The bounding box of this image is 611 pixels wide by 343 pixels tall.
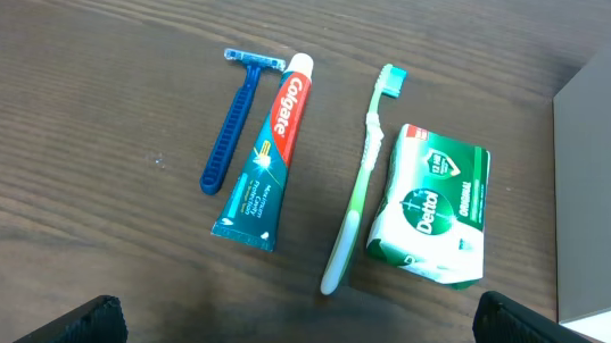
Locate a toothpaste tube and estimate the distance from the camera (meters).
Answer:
[269, 153], 0.219 meters

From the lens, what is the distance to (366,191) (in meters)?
0.23

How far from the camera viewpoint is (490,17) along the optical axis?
0.36m

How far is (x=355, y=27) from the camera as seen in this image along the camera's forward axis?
12.72 inches

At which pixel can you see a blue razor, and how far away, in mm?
[231, 119], 243 mm

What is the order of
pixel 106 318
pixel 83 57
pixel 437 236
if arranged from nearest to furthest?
1. pixel 106 318
2. pixel 437 236
3. pixel 83 57

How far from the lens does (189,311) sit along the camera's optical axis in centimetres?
17.9

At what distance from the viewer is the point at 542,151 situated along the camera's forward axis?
0.887 feet

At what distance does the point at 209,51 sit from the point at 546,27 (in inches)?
12.37

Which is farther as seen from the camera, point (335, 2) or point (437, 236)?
point (335, 2)

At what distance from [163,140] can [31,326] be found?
0.12 meters

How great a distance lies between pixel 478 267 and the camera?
185 millimetres

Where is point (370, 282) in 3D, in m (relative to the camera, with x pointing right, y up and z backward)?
(0.035, -0.060, -0.200)

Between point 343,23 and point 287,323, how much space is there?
252 mm

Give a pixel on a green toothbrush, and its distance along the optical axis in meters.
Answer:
[362, 182], 0.231 meters

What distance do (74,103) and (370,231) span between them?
0.683 ft

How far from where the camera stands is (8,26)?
10.73 inches

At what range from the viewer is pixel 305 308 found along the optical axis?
7.39 inches

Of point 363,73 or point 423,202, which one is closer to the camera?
point 423,202

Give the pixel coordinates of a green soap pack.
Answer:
[432, 205]

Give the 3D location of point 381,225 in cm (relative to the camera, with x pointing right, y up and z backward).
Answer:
(3.9, -2.8, -19.0)
